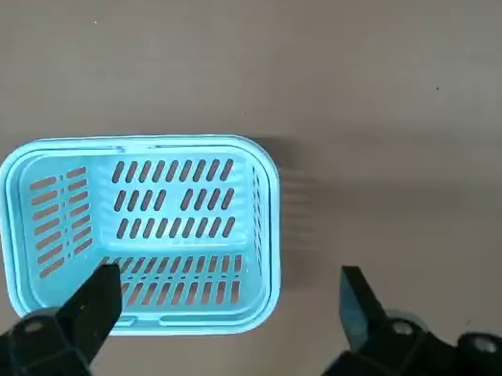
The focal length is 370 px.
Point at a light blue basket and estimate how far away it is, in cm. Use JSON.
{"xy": [180, 210], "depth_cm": 60.5}
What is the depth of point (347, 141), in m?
0.585
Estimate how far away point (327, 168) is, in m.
0.591
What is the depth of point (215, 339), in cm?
63.5
